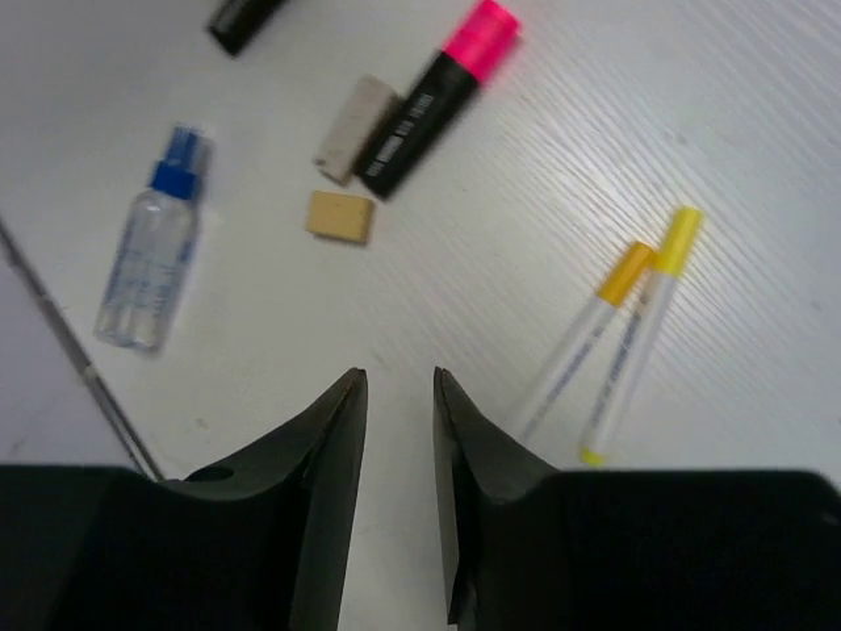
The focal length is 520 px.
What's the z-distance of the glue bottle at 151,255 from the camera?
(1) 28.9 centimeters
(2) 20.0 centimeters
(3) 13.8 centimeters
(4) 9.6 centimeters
1
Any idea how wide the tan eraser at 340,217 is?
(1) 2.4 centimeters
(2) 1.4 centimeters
1
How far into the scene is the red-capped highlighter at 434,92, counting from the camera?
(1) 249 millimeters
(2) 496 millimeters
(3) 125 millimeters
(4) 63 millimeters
1
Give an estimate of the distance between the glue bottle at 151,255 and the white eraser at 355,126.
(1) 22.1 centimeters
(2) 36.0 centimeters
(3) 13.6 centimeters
3
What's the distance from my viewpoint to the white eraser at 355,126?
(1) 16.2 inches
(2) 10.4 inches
2
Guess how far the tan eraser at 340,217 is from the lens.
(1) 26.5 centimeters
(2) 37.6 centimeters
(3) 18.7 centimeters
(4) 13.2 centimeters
1
